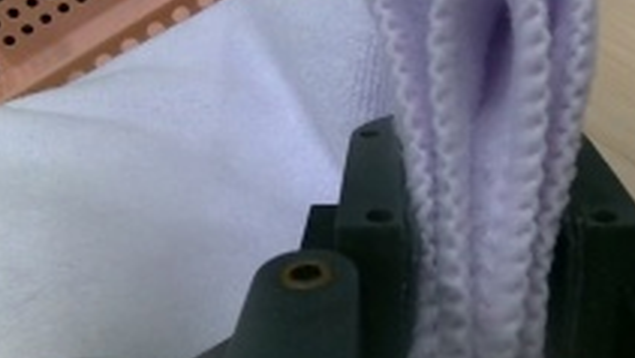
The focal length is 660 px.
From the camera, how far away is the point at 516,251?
0.079 m

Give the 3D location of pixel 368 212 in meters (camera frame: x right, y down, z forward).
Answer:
(0.006, 0.004, 0.080)

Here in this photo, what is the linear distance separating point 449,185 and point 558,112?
1.7cm

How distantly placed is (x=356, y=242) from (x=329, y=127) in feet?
0.208

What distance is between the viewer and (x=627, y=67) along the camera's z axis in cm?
30.1

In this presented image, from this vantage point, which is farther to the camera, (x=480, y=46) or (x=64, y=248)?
(x=64, y=248)

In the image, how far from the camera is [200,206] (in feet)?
0.443

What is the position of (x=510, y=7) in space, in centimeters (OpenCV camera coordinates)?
(2.4, -2.2, 7.9)

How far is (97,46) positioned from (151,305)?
0.847ft

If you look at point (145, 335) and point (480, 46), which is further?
point (145, 335)

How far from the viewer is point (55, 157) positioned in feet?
0.463

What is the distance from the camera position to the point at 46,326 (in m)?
0.106

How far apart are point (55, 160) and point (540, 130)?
0.101m

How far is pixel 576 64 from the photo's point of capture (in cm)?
7.8

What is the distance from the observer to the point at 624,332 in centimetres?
7.3

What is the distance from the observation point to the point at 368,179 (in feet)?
0.287

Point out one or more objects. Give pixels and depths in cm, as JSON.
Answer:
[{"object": "towel", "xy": [492, 73], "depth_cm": 8.5}]

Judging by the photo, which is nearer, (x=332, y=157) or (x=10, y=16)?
(x=332, y=157)
